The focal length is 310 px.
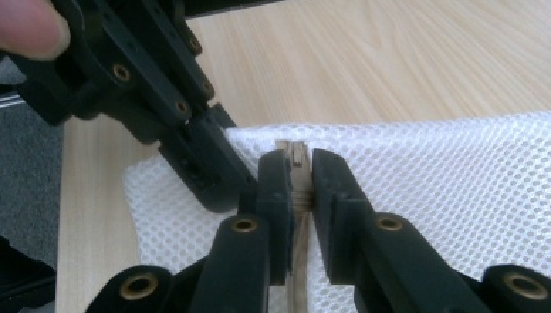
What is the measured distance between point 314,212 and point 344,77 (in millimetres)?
162

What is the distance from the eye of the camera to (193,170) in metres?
0.12

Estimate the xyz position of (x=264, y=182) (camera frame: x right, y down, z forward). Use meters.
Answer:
(-0.003, 0.007, 0.081)

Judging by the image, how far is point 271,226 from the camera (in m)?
0.07

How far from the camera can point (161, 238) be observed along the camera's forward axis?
0.16 metres

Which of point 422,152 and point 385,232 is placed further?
point 422,152

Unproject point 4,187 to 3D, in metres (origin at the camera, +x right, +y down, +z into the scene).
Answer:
(-0.837, 0.095, 0.935)

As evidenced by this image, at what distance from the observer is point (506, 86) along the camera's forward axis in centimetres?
22.3

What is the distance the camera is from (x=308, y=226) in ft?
0.33

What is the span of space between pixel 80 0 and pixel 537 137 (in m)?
0.23

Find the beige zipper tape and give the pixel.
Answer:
(297, 289)

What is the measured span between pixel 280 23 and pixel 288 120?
104 mm

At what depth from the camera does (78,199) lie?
18.5cm

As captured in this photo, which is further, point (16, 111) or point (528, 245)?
point (16, 111)

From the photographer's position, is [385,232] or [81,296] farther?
[81,296]

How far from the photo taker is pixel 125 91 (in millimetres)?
98

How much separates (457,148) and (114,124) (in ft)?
0.73

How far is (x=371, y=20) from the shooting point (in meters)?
0.26
